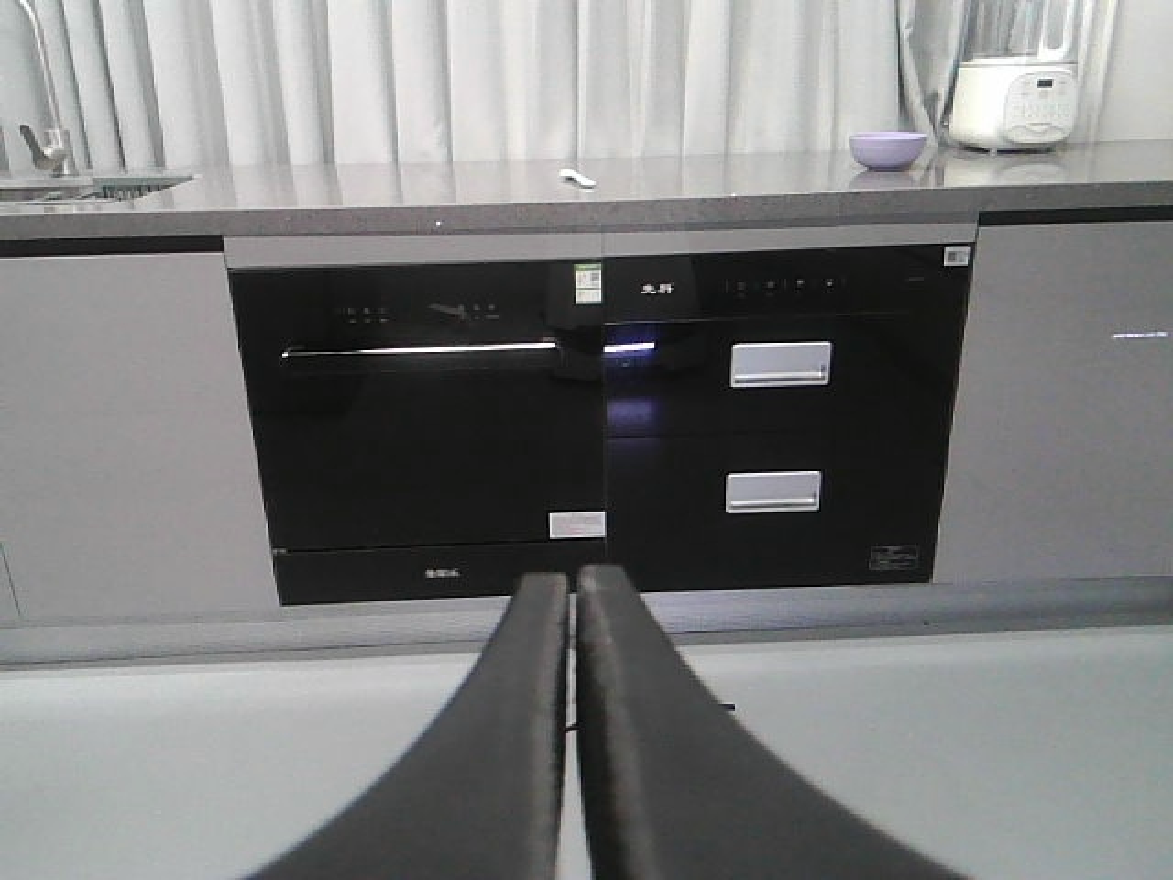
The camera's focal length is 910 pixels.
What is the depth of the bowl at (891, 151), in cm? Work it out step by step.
Physical size ≈ 11.3 cm
Opposite edges: (851, 151), (920, 151)
Apparent size = 920 - 851 = 69 px
Distance = focal length · physical size / apparent size = 910 · 11.3 / 69 = 149.0 cm
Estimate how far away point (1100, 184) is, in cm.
139.5
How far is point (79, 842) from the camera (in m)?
1.273
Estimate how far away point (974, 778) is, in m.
1.349
